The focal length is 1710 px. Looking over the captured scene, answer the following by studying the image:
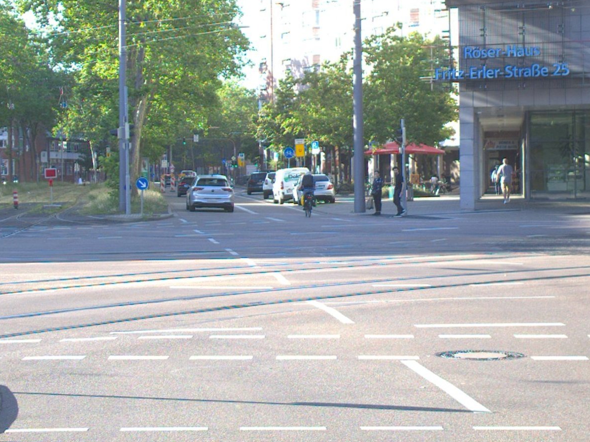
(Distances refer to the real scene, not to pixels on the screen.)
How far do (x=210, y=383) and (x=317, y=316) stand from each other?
5.80 m

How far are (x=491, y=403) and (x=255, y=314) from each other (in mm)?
7600

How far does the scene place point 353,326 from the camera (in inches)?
674

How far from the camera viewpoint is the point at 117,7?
222ft

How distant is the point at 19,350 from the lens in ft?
50.4

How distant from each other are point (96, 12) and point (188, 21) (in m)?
9.77

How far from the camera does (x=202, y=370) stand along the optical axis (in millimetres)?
13477

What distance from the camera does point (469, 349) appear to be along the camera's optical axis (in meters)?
15.1

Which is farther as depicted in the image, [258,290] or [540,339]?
[258,290]

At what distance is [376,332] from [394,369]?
9.78ft

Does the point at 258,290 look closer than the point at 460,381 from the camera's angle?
No

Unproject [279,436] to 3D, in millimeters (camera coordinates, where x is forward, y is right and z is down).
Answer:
(10075, -91, 1264)

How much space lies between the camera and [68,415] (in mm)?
10794

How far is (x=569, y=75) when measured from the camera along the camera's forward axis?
2457 inches

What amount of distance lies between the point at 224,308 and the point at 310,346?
15.2ft

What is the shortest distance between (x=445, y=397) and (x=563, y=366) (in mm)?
2314

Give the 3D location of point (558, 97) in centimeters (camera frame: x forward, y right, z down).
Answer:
(6350, 981, -457)

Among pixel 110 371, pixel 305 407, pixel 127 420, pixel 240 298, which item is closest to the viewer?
pixel 127 420

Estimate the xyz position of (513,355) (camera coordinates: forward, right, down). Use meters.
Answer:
(14.72, 1.88, 1.15)

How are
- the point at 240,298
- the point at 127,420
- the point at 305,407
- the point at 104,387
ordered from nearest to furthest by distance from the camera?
the point at 127,420 < the point at 305,407 < the point at 104,387 < the point at 240,298

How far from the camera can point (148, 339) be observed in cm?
1610

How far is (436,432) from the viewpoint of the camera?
10215 millimetres

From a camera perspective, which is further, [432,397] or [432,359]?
[432,359]
